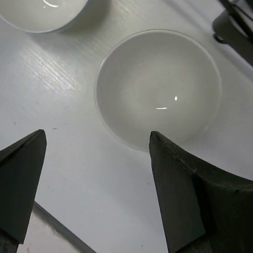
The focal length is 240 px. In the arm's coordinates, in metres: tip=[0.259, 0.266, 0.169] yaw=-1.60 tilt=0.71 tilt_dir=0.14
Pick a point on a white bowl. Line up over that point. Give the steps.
White bowl: pixel (157, 85)
Going straight down, the gripper lands at: (116, 104)
Offset right in the picture: about 0.047 m
Offset up in the picture: about 0.017 m
Picture right, in the arm's axes = (cos(yaw), sin(yaw)) = (cos(-1.60), sin(-1.60)) = (-0.029, -1.000)
Picture up, in the arm's axes = (-sin(yaw), cos(yaw)) = (1.000, -0.029)
Move = offset right * picture right + offset up * picture up = 0.047 * (-0.029, -1.000) + 0.017 * (1.000, -0.029) = (0.016, -0.047) m
New position = tip + move = (0.259, 0.266) + (0.016, -0.047) = (0.275, 0.219) m
Distance to move = sqrt(0.016^2 + (-0.047)^2) = 0.050 m
Lined up before the move (within 0.02 m)? 0.050 >= 0.02, so no
